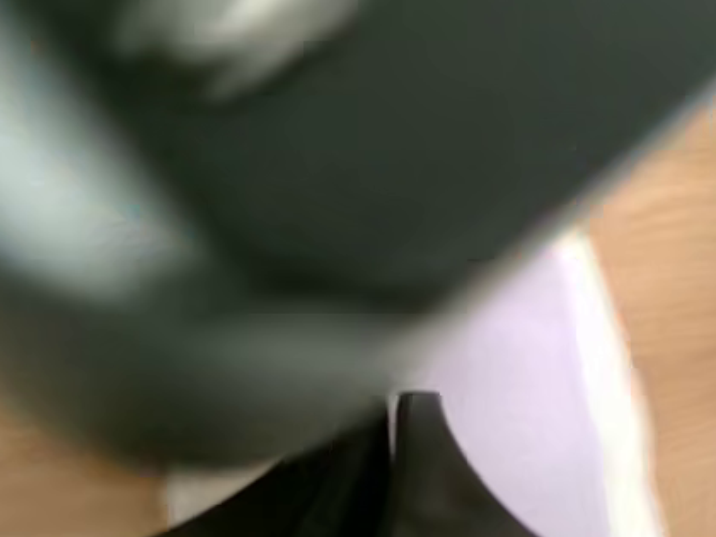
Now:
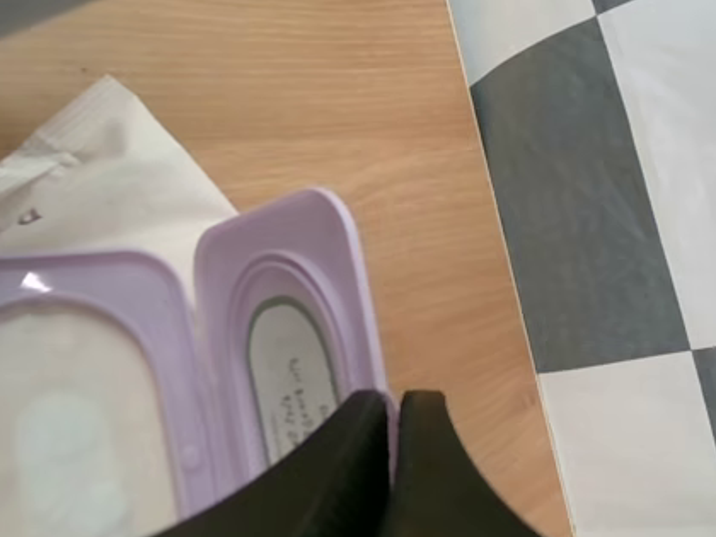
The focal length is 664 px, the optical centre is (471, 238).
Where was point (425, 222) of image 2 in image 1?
[690, 251]
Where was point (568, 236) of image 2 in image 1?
out of view
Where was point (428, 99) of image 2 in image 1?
[704, 128]
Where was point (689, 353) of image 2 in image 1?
out of view
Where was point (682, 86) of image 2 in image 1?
out of view
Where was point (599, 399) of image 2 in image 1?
out of view
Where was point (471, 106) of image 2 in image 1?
out of view
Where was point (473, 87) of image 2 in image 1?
out of view
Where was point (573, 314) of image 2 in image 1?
out of view
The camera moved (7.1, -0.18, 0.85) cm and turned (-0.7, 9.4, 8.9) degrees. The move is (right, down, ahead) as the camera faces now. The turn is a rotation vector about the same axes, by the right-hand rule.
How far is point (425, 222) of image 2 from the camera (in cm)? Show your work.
Match in image 1: (690, 251)
Lens distortion: small
Corrected for the turn = (690, 251) rotated by (0.7, -9.4, -8.9) degrees = (574, 218)
Shift in x = 574 - 425 = 149 px
Pixels from centre = 574 - 471 = 103 px
Depth = (focal length * move right - pixels from centre * move ahead) / shift = (664 * 7.1 - 103 * 0.85) / 149 = (4714.4 - 87.55) / 149 = 4626.85 / 149 = 31.1 cm
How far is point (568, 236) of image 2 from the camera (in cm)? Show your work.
Match in image 1: out of view, so can't triangulate
Estimated depth: about 32.0 cm
